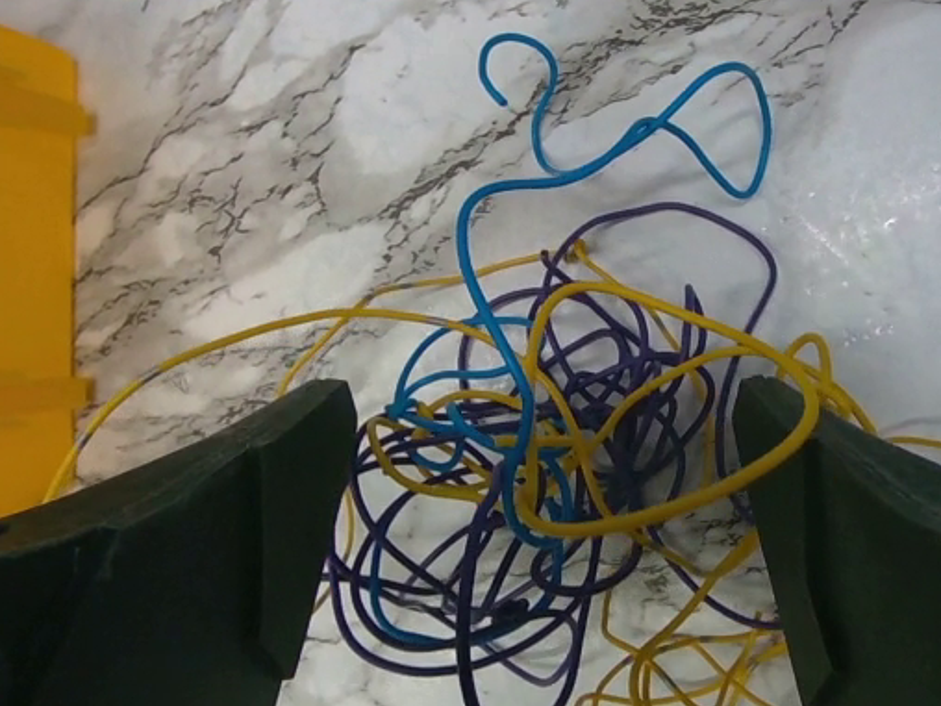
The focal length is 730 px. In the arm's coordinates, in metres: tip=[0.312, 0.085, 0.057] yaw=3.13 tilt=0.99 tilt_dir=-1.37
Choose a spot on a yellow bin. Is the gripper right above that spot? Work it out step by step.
Yellow bin: pixel (30, 121)
Where the gripper would land: (594, 391)
Error right in the picture ≈ -0.173 m
Error up in the picture ≈ 0.083 m
Picture right, in the arm's axes = (cos(yaw), sin(yaw)) = (cos(3.13), sin(3.13)) = (-1.000, 0.012)
Picture up, in the arm's axes = (-sin(yaw), cos(yaw)) = (-0.012, -1.000)
Move = error right * picture right + error up * picture up = -0.173 * (-1.000, 0.012) + 0.083 * (-0.012, -1.000) = (0.172, -0.085) m
Goal = tip + move = (0.312, 0.085) + (0.172, -0.085) = (0.484, 0.000) m
Length of the move = sqrt(0.172^2 + (-0.085)^2) = 0.192 m
Lined up (within 0.02 m)? 0.192 >= 0.02, so no
